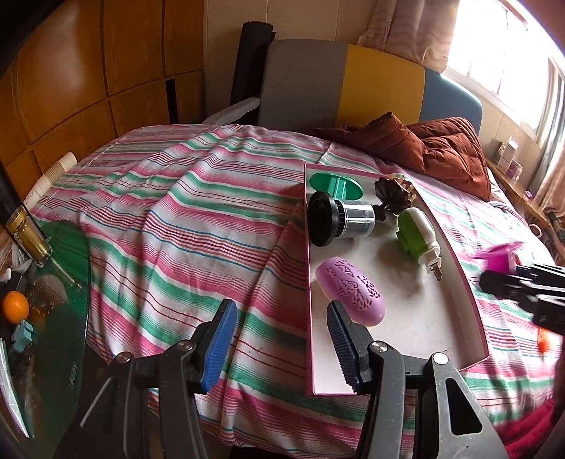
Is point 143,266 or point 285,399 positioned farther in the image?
point 143,266

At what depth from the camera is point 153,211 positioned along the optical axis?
252 millimetres

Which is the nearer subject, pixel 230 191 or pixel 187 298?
pixel 187 298

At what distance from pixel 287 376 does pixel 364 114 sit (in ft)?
3.333

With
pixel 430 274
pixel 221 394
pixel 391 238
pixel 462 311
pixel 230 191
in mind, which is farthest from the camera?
pixel 230 191

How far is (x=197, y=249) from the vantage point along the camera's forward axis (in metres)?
0.231

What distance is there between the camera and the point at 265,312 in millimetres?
181

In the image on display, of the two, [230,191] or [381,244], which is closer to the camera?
[381,244]

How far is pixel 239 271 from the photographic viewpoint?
213 millimetres

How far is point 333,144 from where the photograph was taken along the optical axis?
1.460 feet

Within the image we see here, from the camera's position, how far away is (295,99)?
83.7 cm

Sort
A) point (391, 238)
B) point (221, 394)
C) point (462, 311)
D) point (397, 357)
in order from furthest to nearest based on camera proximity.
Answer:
point (391, 238) > point (462, 311) > point (221, 394) > point (397, 357)

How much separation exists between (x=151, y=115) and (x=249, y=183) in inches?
36.42

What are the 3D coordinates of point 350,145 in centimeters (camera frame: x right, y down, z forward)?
(16.3, -23.6, 45.1)

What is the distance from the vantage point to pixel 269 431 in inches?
4.73

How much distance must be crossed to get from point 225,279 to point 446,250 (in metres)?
0.268

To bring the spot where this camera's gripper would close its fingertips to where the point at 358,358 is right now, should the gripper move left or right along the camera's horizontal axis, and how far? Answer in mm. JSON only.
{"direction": "right", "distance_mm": 30}

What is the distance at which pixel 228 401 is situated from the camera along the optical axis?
130 mm

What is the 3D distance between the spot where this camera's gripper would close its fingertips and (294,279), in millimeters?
79

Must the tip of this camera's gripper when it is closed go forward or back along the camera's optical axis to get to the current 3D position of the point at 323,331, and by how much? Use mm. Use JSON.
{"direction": "forward", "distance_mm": 44}

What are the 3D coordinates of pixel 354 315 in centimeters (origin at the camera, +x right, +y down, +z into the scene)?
(6.0, 5.6, 16.4)

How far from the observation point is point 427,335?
0.550 feet

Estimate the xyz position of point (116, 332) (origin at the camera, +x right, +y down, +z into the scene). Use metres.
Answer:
(-0.155, 0.081, 0.149)

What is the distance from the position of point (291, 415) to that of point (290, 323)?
80 mm

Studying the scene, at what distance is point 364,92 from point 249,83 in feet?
1.873

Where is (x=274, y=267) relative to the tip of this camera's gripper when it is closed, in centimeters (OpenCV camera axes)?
(-0.6, -1.4, 7.9)

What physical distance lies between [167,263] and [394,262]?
255 millimetres
